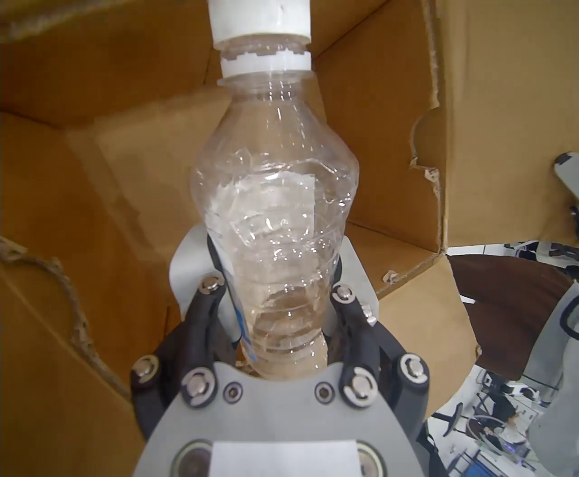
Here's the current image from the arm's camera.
(1) I'd like to know how much farther the spot at (178, 189) is than the spot at (217, 328) from where the camera is.
Solution: 6.3 inches.
(2) I'd like to know how much farther the spot at (497, 199) is than the spot at (230, 346) from where the camera is.
Solution: 4.3 inches.
(3) I'd like to know how much farther the spot at (306, 349) is than the spot at (242, 109) from where the camera is.
Solution: 1.5 inches.
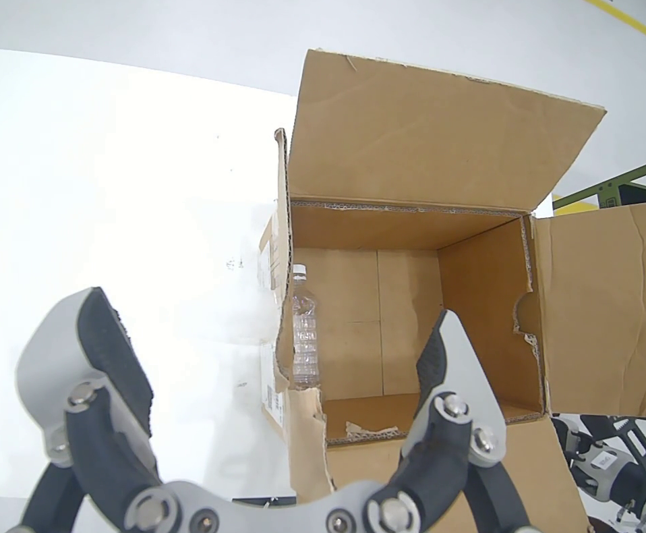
(4) I'd like to know how much farther the bottle located at (304, 335) is than the box located at (411, 139) from where the camera is.
Solution: 4.1 inches.
(5) I'd like to know how much farther the spot at (551, 69) is than the spot at (124, 202) from where the camera is.
Solution: 55.4 inches.
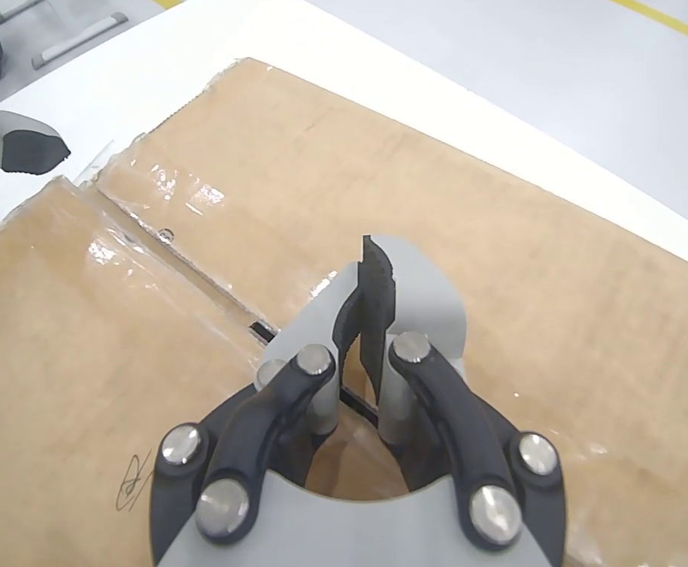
(6) I'd like to know how much farther the spot at (512, 19) is than the box located at (537, 303) from where the camera is.
Solution: 50.3 inches.
